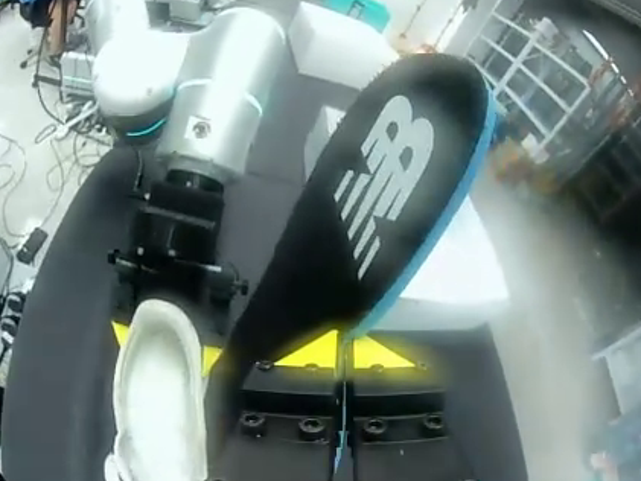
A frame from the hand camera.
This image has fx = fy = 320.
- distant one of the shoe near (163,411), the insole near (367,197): the shoe
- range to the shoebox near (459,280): 41.0 cm
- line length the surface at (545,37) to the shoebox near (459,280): 400.6 cm
